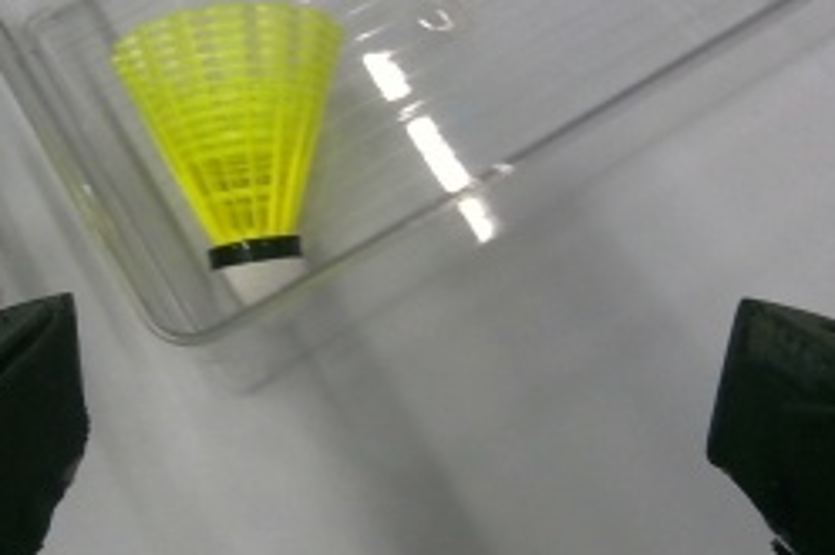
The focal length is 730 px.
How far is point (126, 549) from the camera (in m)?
0.21
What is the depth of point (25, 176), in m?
0.24
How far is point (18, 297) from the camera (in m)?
0.23
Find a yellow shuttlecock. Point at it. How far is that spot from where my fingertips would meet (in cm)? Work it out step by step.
Where the fingertips would meet: at (379, 334), depth ≈ 11.2 cm
Yellow shuttlecock: at (234, 126), depth ≈ 19.1 cm
Ahead = object depth - fingertip depth = 19.1 - 11.2 = 7.9 cm
Right of the fingertips ≈ -3.2 cm
Down from the fingertips ≈ -5.0 cm
Distance = sqrt(ahead^2 + right^2 + down^2) = sqrt(7.9^2 + (-3.2)^2 + (-5.0)^2) = 9.9 cm
